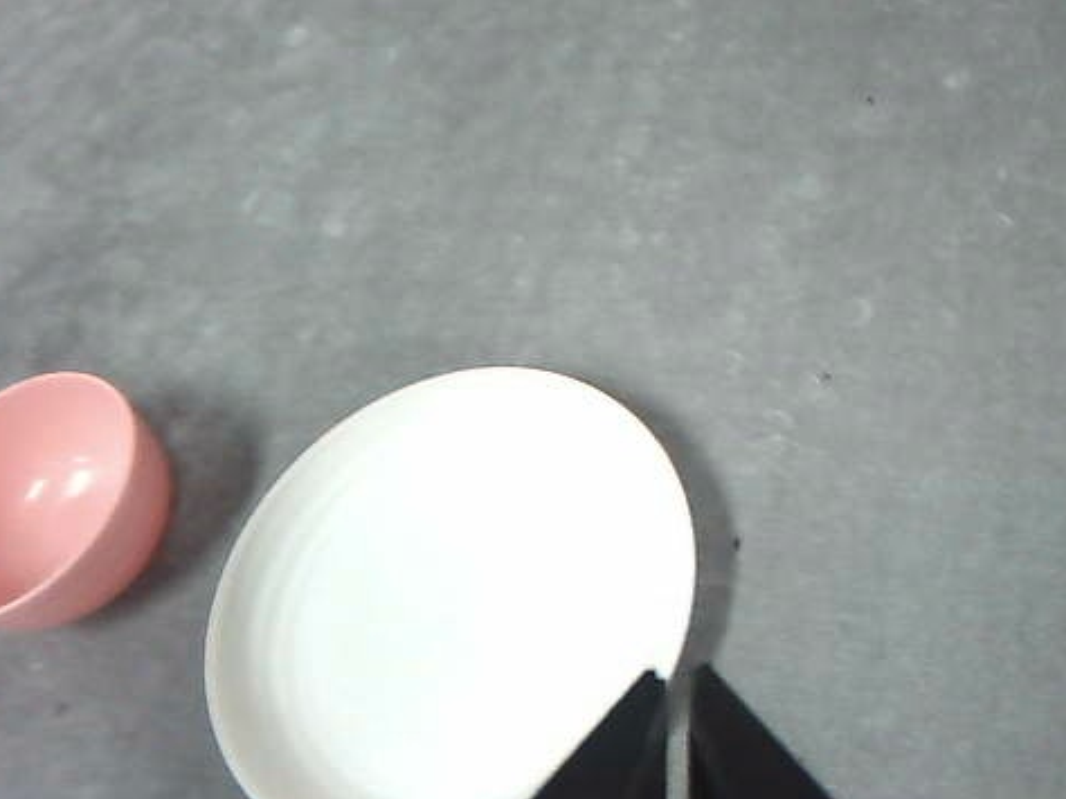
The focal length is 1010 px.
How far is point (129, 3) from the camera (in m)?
0.73
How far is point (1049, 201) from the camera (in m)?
0.44
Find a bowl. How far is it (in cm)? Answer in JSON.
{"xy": [52, 473], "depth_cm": 48.7}
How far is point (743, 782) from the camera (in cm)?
9.2
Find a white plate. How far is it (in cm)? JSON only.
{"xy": [466, 568], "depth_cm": 41.8}
